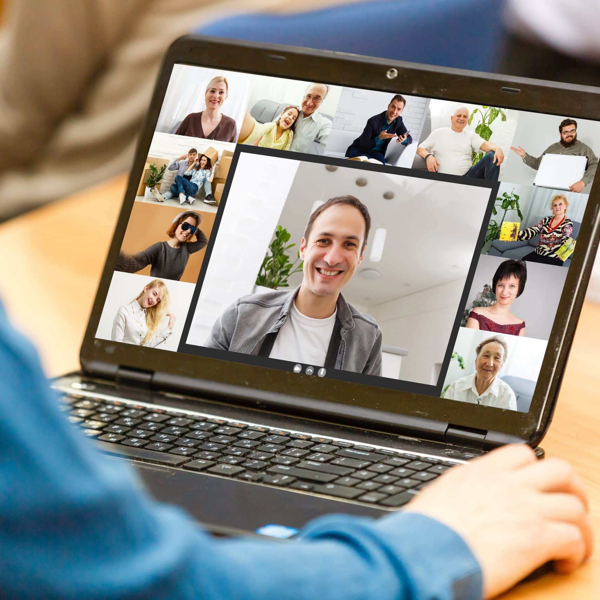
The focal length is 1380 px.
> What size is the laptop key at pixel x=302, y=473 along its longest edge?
Looks like 0.042 meters.
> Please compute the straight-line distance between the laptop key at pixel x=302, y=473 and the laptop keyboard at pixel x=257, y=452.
Approximately 0.045 meters.
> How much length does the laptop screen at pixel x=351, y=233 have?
Looks like 0.312 meters.
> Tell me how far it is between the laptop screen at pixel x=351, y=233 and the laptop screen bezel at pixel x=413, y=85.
Best guess: 0.118 meters.
